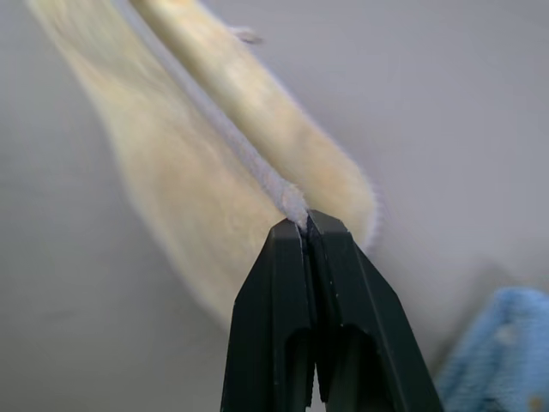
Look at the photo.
- How far away from the viewer does the spot at pixel (405,321) sit in centimeters? Reply in plain English.
- 6.2 cm.
- how much further back is the spot at pixel (526,326) compared to the spot at pixel (287,280)
Measure in centimeters. Reply in plain English.
- It's 9.4 cm farther away.
- The spot at pixel (527,359) is how far from the camera in centimeters? Reply in plain English.
- The camera is 15.1 cm from the spot at pixel (527,359).
- Depth reading at the spot at pixel (469,362) in centimeters? Reply in plain English.
- Depth: 16.4 cm.
- What is the distance between the camera and the spot at pixel (310,275) in centimeters? Reply in plain English.
- I'd estimate 7.6 cm.
- How far is the spot at pixel (501,390) from me, looking through this camera in centimeters? Reply in plain English.
- About 14.8 cm.
- Distance from the spot at pixel (469,362) to the spot at pixel (527,359) in centimeters? Reply in plain English.
- Somewhere around 2.4 cm.
